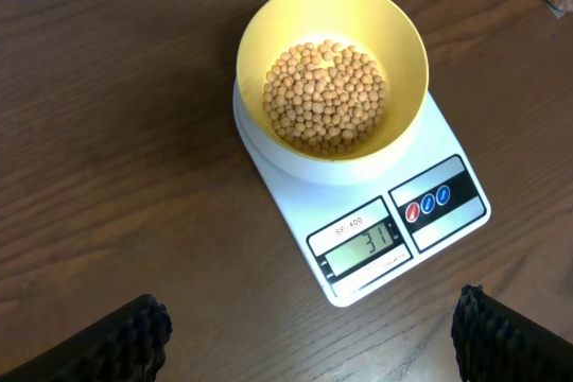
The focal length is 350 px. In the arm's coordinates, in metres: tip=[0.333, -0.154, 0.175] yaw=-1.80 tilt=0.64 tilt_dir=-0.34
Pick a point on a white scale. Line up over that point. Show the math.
White scale: pixel (370, 226)
Spot straight below the gripper: (289, 275)
Gap right in the image ≈ 0.060 m
Gap up in the image ≈ 0.039 m
Image right, in the arm's axes = (cos(yaw), sin(yaw)) = (cos(-1.80), sin(-1.80)) = (-0.227, -0.974)
Image up, in the arm's axes = (-sin(yaw), cos(yaw)) = (0.974, -0.227)
Move = gap right * image right + gap up * image up = 0.060 * (-0.227, -0.974) + 0.039 * (0.974, -0.227) = (0.024, -0.067) m
Target = tip + move = (0.333, -0.154) + (0.024, -0.067) = (0.357, -0.221) m
Distance to move = sqrt(0.024^2 + (-0.067)^2) = 0.071 m
Lined up before moving (within 0.02 m)? 0.071 >= 0.02, so no
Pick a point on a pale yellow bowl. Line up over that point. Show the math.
Pale yellow bowl: pixel (368, 24)
Spot straight below the gripper: (289, 275)
Gap right in the image ≈ 0.049 m
Gap up in the image ≈ 0.174 m
Image right, in the arm's axes = (cos(yaw), sin(yaw)) = (cos(-1.80), sin(-1.80)) = (-0.227, -0.974)
Image up, in the arm's axes = (-sin(yaw), cos(yaw)) = (0.974, -0.227)
Move = gap right * image right + gap up * image up = 0.049 * (-0.227, -0.974) + 0.174 * (0.974, -0.227) = (0.158, -0.087) m
Target = tip + move = (0.333, -0.154) + (0.158, -0.087) = (0.491, -0.241) m
Distance to move = sqrt(0.158^2 + (-0.087)^2) = 0.180 m
Lined up before moving (within 0.02 m)? 0.180 >= 0.02, so no
